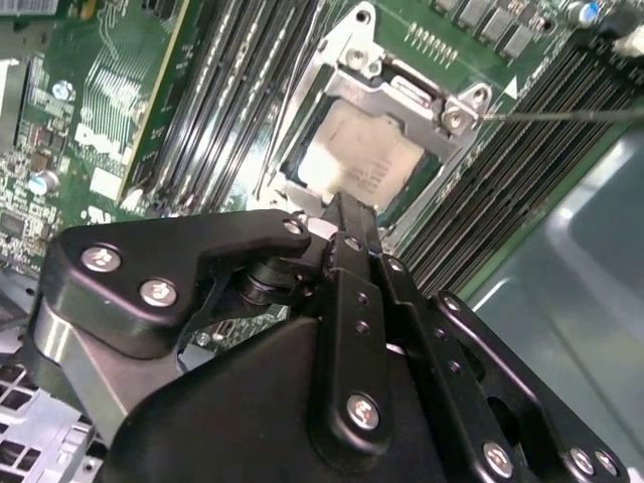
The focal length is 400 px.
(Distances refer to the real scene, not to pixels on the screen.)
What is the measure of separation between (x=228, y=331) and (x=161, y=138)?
110mm

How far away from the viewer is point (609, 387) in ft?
0.428

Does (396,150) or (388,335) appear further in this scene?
(396,150)

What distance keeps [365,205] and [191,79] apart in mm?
87

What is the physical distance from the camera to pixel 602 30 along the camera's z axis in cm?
13.7

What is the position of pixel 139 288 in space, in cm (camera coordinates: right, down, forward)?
(-3.2, 0.9, 6.9)

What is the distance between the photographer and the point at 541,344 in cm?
16.2

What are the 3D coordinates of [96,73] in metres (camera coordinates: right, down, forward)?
(-0.092, -0.067, 0.161)

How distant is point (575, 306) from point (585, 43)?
0.322ft

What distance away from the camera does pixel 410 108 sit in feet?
0.499

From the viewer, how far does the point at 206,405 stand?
0.060 metres

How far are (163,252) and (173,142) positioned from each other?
0.346ft

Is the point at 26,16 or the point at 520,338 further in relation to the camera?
the point at 520,338

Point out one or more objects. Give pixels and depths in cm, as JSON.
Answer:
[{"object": "silver-grey square cpu", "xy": [354, 162], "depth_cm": 16.9}, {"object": "mobo socket", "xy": [458, 110], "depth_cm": 16.0}]

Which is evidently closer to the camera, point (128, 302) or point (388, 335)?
point (128, 302)

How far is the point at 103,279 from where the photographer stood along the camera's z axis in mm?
67

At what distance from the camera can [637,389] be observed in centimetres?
12.3

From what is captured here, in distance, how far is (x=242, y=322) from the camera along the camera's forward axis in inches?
8.89
